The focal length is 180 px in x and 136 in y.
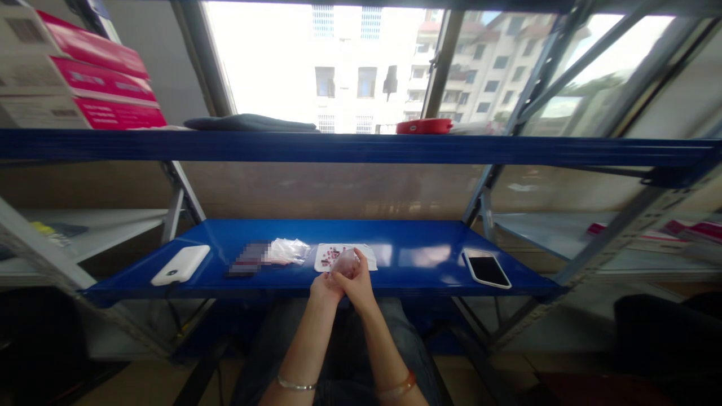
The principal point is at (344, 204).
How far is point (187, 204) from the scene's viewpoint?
2.385 ft

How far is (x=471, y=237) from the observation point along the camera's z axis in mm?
771

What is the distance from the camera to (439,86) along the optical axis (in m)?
0.706

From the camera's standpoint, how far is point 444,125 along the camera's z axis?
0.261 meters

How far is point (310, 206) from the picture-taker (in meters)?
1.124

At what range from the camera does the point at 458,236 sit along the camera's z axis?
2.645 feet

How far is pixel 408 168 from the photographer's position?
866mm

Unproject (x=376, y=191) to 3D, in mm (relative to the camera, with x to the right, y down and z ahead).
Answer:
(174, -96, 975)

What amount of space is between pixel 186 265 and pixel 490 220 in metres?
0.980

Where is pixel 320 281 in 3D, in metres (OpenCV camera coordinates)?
(-0.048, 0.204, 0.356)

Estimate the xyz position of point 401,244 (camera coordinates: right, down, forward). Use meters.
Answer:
(0.311, 0.294, 0.984)

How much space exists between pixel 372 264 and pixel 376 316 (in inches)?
7.75

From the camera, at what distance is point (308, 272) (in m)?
0.479

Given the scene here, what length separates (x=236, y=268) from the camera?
456mm
